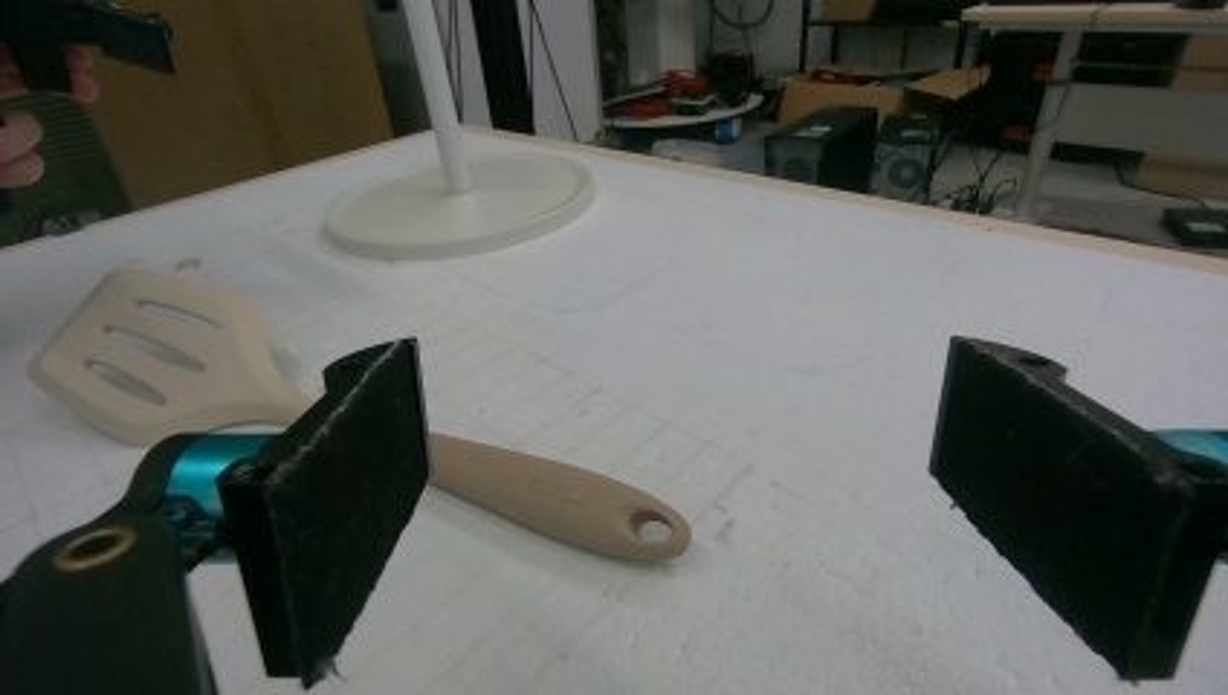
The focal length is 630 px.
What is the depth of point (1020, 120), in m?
2.42
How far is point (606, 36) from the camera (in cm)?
295.8
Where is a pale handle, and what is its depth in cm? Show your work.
Position in the image: (569, 502)
Edge pixels: (546, 533), (568, 467)
Span in the image = √((568 − 546)² + (533 − 467)²) = 70 px
Actual span ≈ 2.2 cm
Distance = focal length × actual span / span in the image = 630 × 2.2 / 70 = 19.8 cm
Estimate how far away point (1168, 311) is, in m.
0.29
